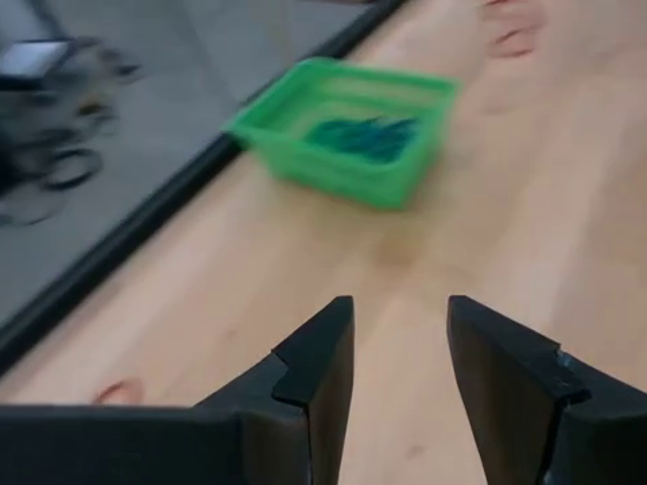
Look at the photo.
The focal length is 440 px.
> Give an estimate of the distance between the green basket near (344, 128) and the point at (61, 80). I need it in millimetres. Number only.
2950
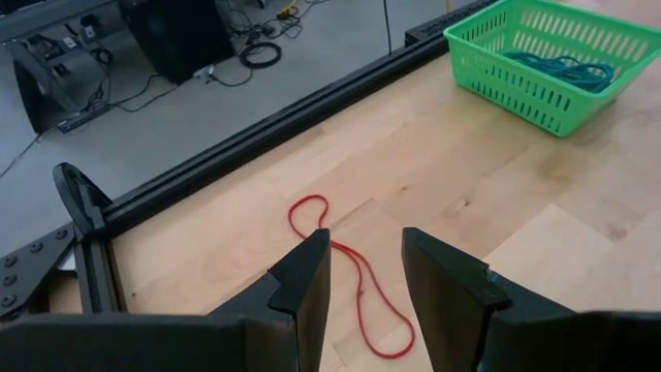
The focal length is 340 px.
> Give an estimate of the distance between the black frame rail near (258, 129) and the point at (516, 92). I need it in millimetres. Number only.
242
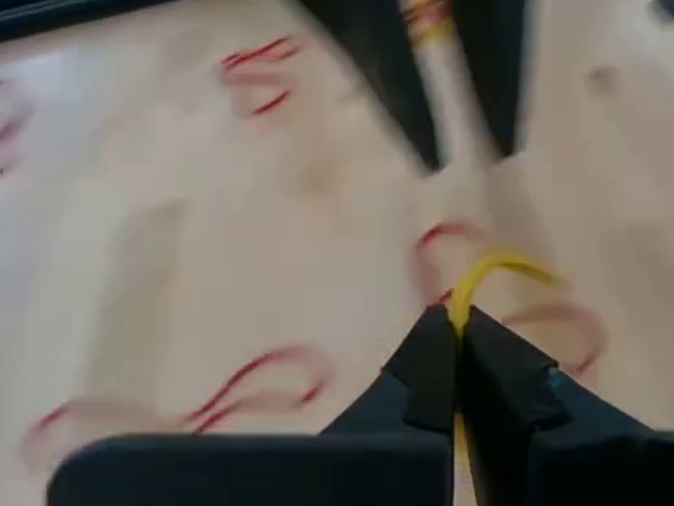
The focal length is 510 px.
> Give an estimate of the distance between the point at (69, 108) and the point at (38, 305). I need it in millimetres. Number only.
204
